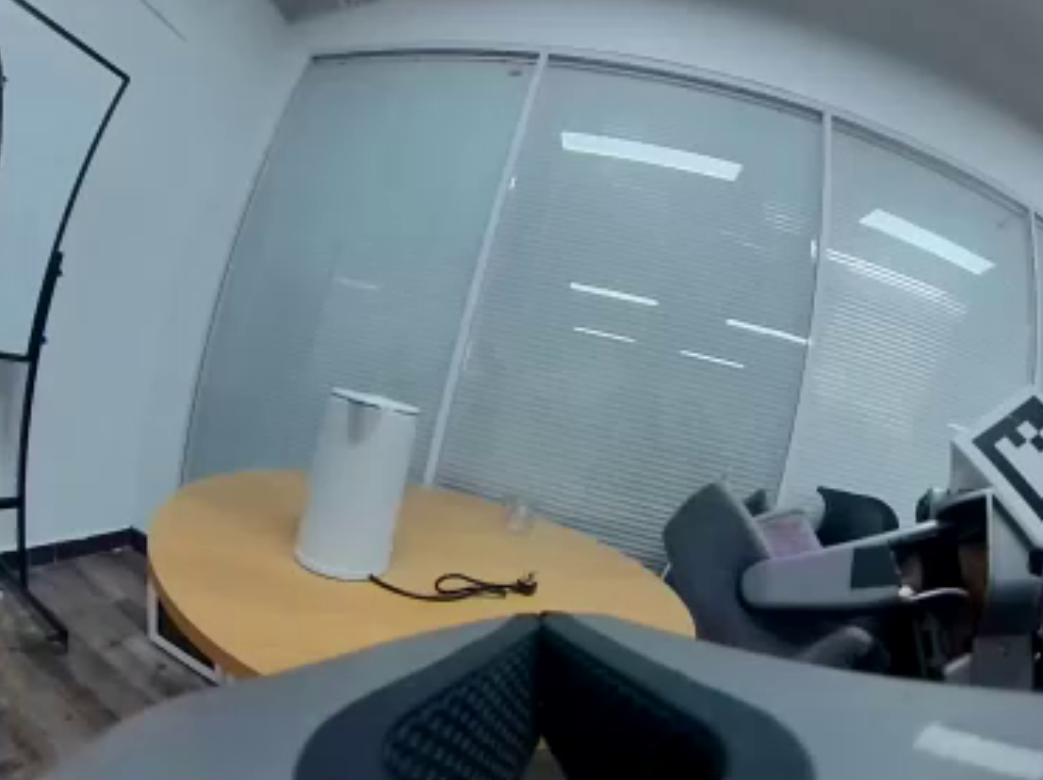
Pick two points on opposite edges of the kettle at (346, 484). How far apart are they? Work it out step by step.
True size ≈ 14.2 cm
Endpoints: (306, 476), (403, 497)
Size in the image = sqrt((403 - 306)^2 + (497 - 476)^2) = 99 px
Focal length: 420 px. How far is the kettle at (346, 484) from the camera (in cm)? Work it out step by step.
Depth = focal length * true size / size in the image = 420 * 14.2 / 99 = 60.2 cm
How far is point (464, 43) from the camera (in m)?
1.403
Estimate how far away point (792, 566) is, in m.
0.187
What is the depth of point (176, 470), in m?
1.405
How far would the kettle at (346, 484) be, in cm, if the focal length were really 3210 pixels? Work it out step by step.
Depth = focal length * true size / size in the image = 3210 * 14.2 / 99 = 460.4 cm
